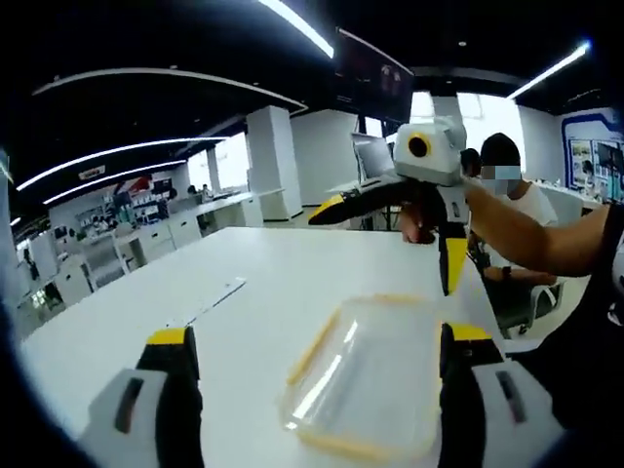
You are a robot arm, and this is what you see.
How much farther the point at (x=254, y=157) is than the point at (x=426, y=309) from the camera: 345 cm.
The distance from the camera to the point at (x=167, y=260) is 64 cm.
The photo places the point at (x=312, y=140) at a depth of 400 cm.
